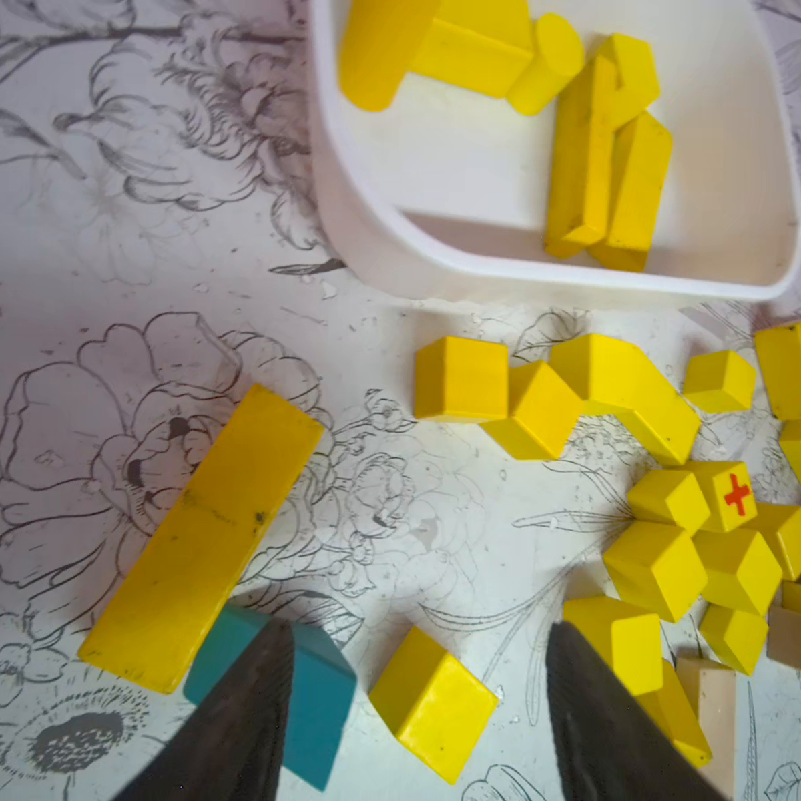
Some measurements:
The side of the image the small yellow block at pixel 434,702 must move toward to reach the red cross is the right.
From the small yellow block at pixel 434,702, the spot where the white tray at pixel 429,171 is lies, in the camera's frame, 1 mm to the left, 199 mm up and 59 mm forward.
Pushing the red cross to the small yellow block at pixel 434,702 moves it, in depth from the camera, closer
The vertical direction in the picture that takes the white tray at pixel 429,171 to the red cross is down.
